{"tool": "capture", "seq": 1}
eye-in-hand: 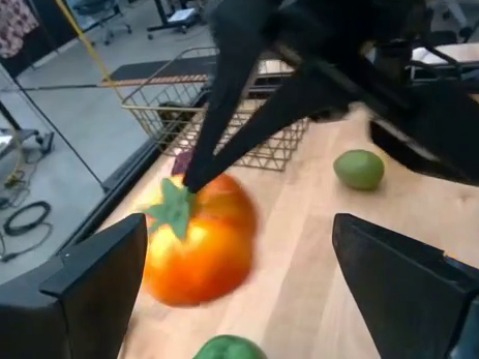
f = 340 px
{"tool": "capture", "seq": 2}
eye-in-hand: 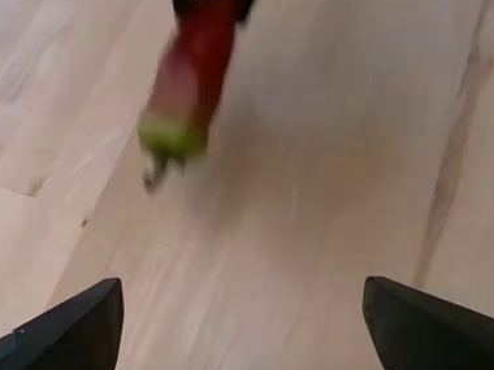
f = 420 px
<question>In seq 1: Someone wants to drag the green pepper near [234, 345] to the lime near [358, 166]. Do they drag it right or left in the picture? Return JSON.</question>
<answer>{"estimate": "right"}</answer>
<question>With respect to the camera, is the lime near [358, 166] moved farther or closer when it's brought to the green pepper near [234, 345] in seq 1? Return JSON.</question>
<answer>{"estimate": "closer"}</answer>
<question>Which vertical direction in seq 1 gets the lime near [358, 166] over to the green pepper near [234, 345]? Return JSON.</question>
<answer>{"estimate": "down"}</answer>
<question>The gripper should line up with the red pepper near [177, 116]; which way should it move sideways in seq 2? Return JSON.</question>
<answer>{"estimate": "left"}</answer>
